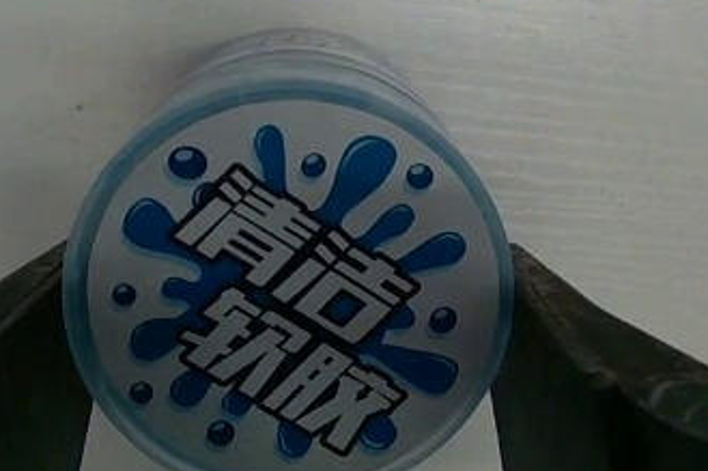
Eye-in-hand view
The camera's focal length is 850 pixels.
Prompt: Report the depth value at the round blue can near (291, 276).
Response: 11.8 cm

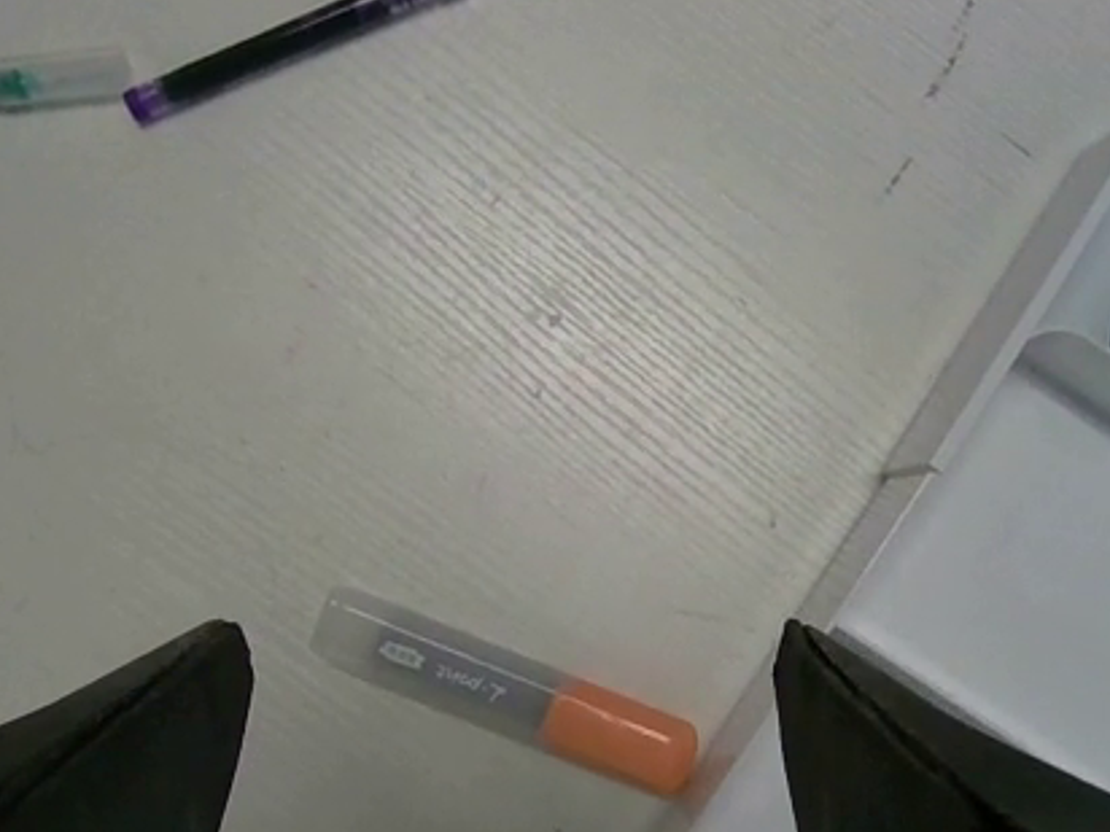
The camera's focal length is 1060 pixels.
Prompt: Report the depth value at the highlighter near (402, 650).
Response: 31.9 cm

